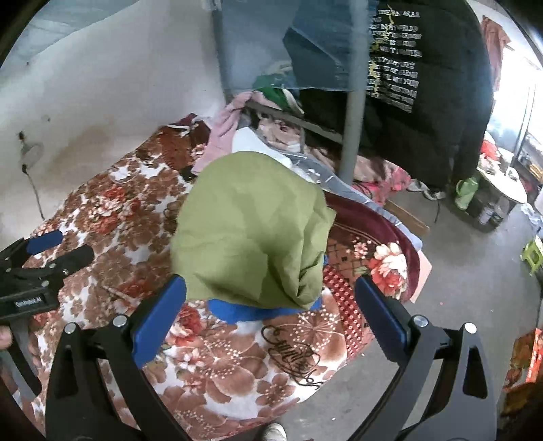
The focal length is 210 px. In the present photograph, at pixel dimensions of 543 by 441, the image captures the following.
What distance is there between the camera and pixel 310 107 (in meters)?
0.633

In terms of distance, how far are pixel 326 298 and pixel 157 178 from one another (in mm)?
866

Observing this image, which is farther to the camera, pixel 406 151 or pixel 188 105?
pixel 188 105

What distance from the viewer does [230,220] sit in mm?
408

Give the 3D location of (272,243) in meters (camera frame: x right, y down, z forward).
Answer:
(0.002, 0.043, 0.371)

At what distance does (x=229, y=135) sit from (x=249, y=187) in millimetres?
581

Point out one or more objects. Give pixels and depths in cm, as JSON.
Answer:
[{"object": "blue garment", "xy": [237, 312], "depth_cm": 42.9}, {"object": "green garment", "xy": [247, 227], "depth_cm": 40.2}]

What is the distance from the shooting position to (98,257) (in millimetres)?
600

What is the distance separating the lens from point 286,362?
35.1cm

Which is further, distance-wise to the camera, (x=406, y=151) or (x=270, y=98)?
(x=270, y=98)

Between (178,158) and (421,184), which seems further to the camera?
(421,184)

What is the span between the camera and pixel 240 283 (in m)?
0.320

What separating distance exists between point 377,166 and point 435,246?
0.990 metres

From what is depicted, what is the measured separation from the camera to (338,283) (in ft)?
1.400

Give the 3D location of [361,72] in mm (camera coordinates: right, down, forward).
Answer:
(221, -359, 379)

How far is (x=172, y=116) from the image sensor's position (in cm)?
95.8

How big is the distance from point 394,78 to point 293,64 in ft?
1.314

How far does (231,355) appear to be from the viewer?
1.229 ft
